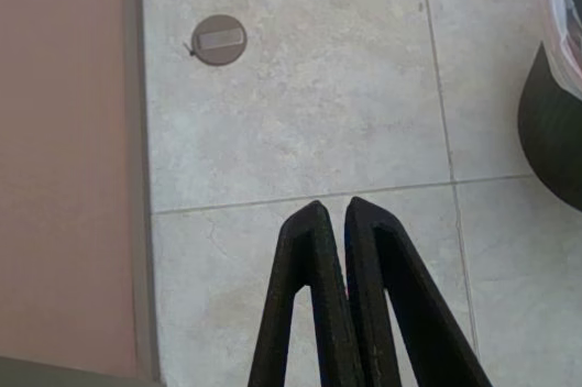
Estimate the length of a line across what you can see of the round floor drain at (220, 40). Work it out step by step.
Real size ≈ 5.8 cm
Opposite edges: (191, 40), (245, 40)
Size in pixels = 245 - 191 = 54 px
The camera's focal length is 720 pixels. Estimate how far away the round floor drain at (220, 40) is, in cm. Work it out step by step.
Distance = focal length · real size / size in pixels = 720 · 5.8 / 54 = 77.3 cm
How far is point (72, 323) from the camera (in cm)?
50.0
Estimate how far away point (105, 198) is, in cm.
60.1
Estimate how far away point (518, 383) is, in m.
0.659
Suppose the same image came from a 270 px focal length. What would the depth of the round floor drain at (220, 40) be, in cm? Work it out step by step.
Distance = focal length · real size / size in pixels = 270 · 5.8 / 54 = 29.0 cm
